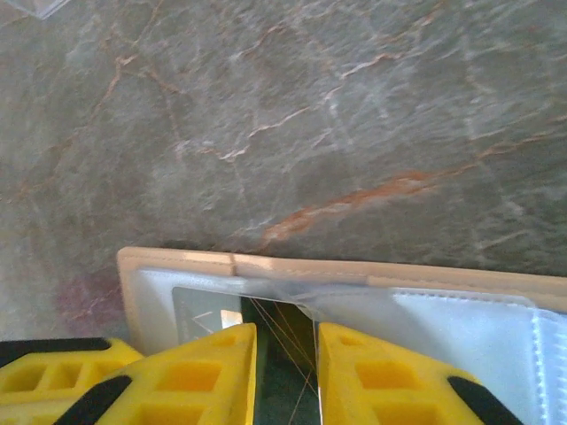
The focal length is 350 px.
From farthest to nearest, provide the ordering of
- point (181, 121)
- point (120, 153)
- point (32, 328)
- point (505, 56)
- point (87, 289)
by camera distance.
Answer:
point (32, 328), point (87, 289), point (120, 153), point (181, 121), point (505, 56)

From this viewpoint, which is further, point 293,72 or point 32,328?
point 32,328

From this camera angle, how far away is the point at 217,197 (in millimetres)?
120

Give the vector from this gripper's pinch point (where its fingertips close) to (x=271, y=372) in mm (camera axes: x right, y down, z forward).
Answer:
(-5, 14, 12)

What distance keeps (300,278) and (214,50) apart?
3.16 inches

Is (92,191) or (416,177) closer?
(416,177)

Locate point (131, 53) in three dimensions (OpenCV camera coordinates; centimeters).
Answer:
(-6.4, -6.4, 14.1)

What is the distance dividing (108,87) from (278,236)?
10.9 cm

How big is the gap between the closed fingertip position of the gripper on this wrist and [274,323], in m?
0.011

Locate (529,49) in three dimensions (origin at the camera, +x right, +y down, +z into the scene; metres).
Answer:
(0.049, -0.032, 0.069)

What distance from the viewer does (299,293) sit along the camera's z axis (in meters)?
0.100

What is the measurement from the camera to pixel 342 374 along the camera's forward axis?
0.065 meters

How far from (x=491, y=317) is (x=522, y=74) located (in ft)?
0.167

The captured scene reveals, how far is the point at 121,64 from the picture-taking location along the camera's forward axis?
14.6cm

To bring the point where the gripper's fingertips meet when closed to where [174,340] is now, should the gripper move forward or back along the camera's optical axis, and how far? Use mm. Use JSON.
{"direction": "forward", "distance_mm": 37}

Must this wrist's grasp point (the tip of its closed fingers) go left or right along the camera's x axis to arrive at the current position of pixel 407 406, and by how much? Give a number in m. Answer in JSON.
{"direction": "right", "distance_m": 0.020}

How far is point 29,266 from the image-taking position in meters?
0.215

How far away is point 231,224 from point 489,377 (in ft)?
0.270

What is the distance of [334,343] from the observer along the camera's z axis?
0.077 meters

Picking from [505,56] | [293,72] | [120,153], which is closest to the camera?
[505,56]

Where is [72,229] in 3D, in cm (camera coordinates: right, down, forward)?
(-11.3, 1.1, 18.1)

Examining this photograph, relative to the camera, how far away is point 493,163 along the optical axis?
2.90 inches

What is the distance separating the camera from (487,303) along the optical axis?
0.074 m

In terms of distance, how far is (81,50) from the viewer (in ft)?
0.533

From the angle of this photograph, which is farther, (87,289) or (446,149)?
(87,289)

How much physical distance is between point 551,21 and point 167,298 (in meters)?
0.134

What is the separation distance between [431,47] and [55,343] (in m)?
0.150
